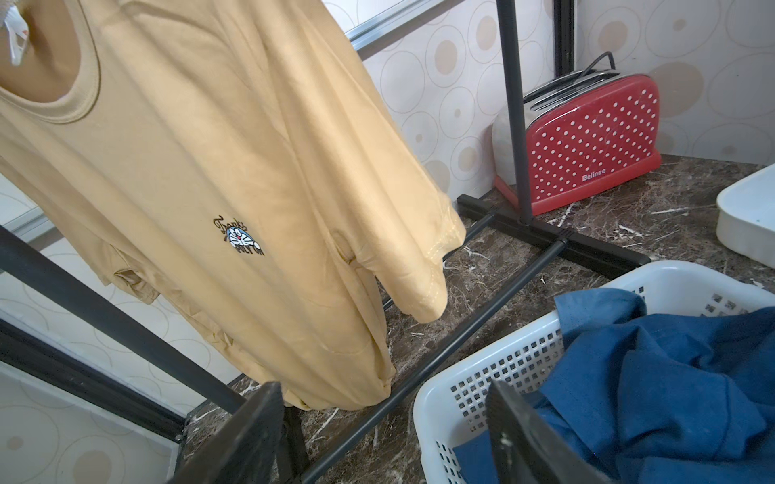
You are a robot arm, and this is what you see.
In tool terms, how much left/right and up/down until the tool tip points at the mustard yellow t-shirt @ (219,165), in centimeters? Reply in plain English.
Needs 11.8 cm to the left and 4.6 cm up to point at the mustard yellow t-shirt.
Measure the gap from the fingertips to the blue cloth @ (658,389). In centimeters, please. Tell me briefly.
Around 22.1 cm to the blue cloth @ (658,389).
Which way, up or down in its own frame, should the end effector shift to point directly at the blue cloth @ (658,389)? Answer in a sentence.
For pointing at the blue cloth @ (658,389), the required vertical shift in the gripper frame is down.
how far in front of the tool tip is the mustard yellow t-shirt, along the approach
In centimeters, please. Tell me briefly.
13.3 cm in the pointing direction.
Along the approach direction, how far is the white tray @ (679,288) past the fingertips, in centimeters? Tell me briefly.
18.2 cm forward.
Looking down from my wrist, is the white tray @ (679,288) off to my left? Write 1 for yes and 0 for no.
0
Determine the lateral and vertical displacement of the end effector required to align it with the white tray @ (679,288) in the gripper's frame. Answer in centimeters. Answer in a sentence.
The alignment correction needed for the white tray @ (679,288) in gripper coordinates is 32.5 cm to the right and 8.9 cm down.
